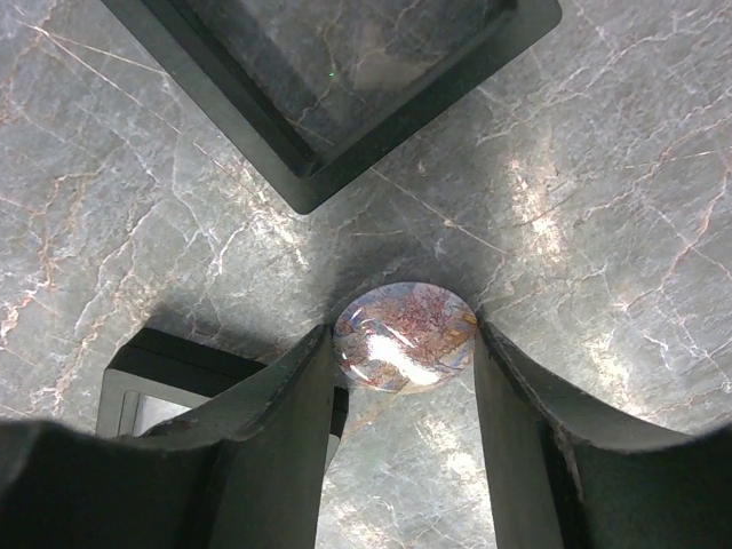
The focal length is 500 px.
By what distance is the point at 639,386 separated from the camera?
0.509 ft

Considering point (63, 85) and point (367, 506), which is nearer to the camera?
point (63, 85)

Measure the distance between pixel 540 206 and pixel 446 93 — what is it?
0.046 meters

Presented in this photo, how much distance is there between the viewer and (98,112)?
5.02 inches

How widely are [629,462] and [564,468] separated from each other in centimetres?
2.0

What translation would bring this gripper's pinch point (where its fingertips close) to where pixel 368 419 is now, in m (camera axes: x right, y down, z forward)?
(-0.010, 0.032, 0.021)

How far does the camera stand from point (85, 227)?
0.143 metres

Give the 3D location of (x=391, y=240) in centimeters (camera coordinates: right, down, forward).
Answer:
(0.8, -0.9, 13.8)

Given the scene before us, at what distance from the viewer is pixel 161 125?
0.128 meters

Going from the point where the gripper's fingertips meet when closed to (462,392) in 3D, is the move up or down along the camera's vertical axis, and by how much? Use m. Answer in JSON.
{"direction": "down", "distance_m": 0.022}

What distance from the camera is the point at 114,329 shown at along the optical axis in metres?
0.159

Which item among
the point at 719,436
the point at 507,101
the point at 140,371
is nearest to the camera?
the point at 719,436

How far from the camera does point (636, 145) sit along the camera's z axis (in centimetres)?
12.0

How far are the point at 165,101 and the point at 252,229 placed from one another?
3.8cm

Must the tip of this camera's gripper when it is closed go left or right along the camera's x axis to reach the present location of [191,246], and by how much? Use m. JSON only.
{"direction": "left", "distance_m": 0.060}

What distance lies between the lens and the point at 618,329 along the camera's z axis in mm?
146

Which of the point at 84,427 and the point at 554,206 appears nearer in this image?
the point at 554,206

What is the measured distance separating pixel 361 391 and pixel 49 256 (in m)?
0.100

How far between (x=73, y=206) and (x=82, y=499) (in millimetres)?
120

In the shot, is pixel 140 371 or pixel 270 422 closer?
pixel 270 422

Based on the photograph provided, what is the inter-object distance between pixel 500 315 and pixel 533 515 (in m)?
0.077

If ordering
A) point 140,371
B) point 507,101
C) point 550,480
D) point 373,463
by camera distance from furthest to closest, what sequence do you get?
point 373,463 → point 140,371 → point 507,101 → point 550,480

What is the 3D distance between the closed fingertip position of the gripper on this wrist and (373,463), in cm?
6.1

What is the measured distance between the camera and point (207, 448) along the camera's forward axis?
0.057 m

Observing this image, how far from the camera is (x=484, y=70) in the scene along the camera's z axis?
0.318 feet

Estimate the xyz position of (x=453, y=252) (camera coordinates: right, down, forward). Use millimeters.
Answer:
(25, -6, 138)

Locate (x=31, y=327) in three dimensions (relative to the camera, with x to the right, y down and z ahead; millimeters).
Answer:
(-103, 16, 161)
